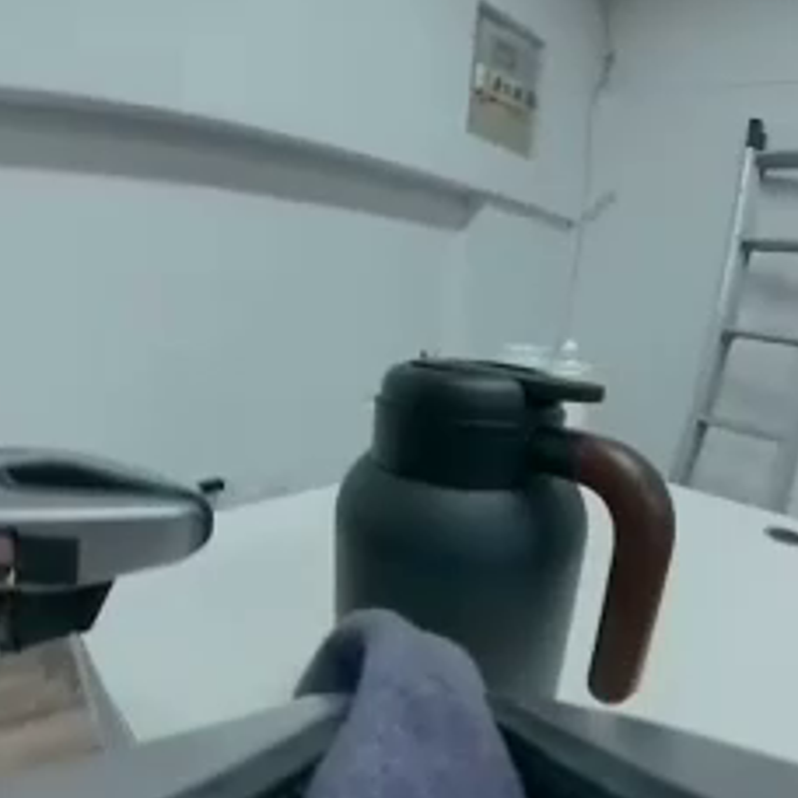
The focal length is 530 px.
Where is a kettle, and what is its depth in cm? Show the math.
Location: (463, 512)
Opposite edges: (344, 487), (666, 567)
Span in pixels = √((666 - 344)² + (567 - 487)²) = 332 px
Actual span ≈ 14.7 cm
Distance from the camera = focal length · actual span / span in pixels = 530 · 14.7 / 332 = 23.5 cm
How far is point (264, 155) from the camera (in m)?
1.499
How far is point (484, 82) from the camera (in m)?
1.874
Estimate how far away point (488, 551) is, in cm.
21.7
